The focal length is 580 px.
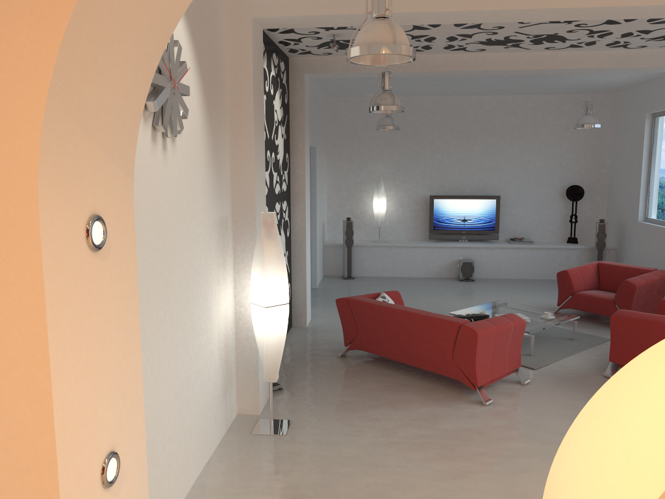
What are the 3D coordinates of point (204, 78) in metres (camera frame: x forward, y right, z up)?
(4.03, -0.90, 1.20)

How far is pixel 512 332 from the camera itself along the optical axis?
5.53 m

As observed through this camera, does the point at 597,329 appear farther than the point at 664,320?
Yes

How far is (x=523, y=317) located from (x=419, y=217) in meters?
4.95

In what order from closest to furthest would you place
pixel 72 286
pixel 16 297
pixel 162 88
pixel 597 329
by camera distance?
pixel 16 297
pixel 72 286
pixel 162 88
pixel 597 329

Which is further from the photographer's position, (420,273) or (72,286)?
(420,273)

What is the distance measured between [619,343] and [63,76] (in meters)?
5.88

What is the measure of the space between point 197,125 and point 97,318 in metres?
2.52

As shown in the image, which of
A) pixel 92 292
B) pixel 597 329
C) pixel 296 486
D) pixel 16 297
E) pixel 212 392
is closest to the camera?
pixel 16 297

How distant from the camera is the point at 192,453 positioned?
12.7ft

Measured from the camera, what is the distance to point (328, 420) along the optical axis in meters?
4.89

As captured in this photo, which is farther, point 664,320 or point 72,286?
point 664,320

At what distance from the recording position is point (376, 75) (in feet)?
24.3

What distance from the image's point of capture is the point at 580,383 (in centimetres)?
571

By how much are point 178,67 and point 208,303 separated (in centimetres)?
168

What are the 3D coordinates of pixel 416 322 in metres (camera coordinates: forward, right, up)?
(5.54, 0.81, -0.70)

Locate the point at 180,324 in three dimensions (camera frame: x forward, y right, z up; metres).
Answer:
(3.64, -0.96, -0.47)

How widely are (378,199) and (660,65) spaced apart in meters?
5.50

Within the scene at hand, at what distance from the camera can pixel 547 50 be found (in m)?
6.86

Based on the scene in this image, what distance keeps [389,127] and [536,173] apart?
3984 mm

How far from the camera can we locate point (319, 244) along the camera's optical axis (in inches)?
421

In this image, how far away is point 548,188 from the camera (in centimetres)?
1133

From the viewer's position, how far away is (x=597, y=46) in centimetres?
665
